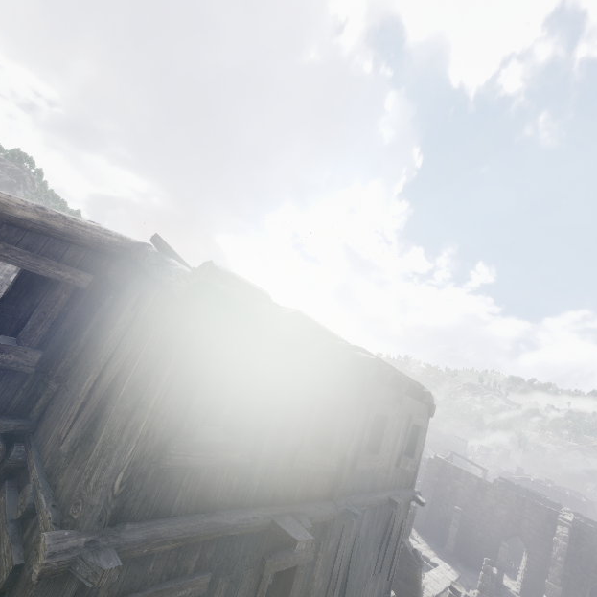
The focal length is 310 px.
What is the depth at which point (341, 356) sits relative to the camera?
12.0 ft

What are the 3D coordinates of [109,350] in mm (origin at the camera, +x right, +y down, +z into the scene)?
(-2435, 675, 3966)

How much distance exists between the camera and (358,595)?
284 inches

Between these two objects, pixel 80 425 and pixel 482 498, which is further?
pixel 482 498

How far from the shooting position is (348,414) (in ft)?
20.5

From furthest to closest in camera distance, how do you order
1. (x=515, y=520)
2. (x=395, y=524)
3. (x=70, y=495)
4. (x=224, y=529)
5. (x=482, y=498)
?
(x=482, y=498) → (x=515, y=520) → (x=395, y=524) → (x=224, y=529) → (x=70, y=495)

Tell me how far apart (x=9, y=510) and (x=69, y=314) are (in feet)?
7.91

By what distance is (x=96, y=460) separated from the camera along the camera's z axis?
3015 mm

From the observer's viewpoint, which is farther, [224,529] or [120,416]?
[224,529]

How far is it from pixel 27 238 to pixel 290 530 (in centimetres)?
548

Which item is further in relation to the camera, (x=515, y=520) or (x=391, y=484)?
(x=515, y=520)

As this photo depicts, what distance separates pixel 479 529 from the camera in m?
26.8

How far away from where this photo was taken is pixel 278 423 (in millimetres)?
4751

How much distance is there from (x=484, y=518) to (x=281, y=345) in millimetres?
33439

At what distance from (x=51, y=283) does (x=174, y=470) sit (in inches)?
274

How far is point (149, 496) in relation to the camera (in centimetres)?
331

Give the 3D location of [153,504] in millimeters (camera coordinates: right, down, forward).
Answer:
(-1581, 2258, 3358)

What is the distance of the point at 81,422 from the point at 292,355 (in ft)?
8.75

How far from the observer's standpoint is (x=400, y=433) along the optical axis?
812 cm

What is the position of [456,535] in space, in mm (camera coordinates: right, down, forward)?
(14229, 21352, 27519)

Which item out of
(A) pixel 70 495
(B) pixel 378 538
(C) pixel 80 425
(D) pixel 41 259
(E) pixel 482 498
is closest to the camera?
(A) pixel 70 495

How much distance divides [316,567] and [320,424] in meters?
2.54

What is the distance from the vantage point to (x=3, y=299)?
721 centimetres
